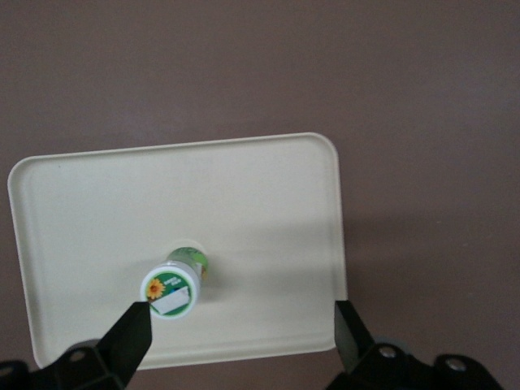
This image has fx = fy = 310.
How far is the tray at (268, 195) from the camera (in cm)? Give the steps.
Physical span ≈ 38.9 cm
Opposite edges: (21, 269), (343, 240)
Span in the image = √((343 − 21)² + (269 − 240)²) = 323 px
Depth = focal length × physical span / span in the image = 310 × 38.9 / 323 = 37.3 cm
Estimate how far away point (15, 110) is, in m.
0.36
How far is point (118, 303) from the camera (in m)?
0.38
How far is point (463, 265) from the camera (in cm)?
39.8
